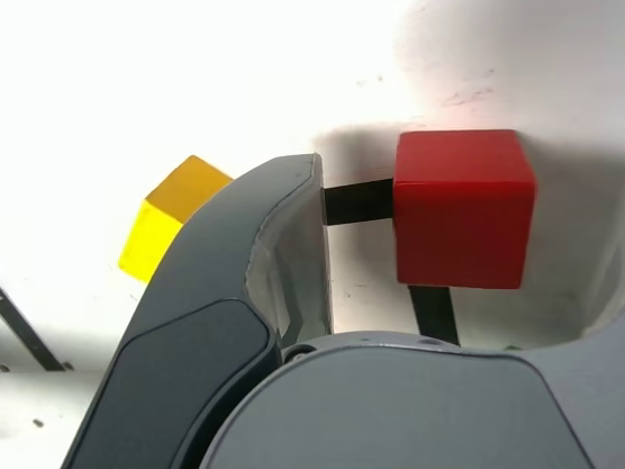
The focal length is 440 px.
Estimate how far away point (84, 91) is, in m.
0.186
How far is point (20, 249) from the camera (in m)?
0.248
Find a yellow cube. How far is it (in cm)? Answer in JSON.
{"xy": [168, 221], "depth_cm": 15.9}
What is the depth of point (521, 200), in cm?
12.1
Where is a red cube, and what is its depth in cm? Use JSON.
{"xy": [462, 208], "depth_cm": 12.6}
